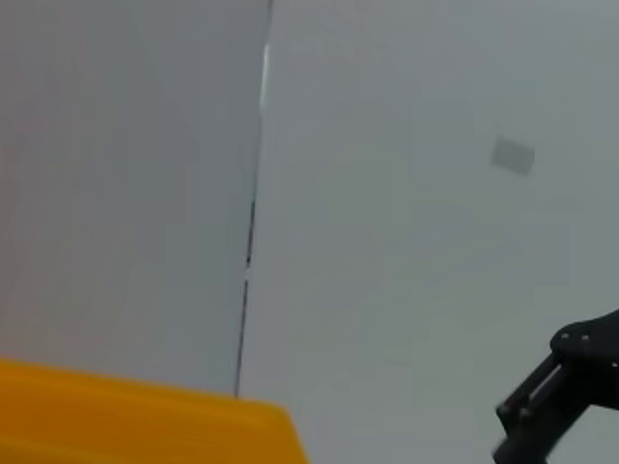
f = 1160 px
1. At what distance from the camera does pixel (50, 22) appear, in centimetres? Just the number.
66.1
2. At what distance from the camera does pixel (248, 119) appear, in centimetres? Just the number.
87.7
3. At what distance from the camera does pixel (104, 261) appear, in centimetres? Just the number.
73.3
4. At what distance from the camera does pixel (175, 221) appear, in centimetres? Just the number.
80.3
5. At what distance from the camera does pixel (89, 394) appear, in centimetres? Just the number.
59.3
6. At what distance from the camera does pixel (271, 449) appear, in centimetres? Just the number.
55.6
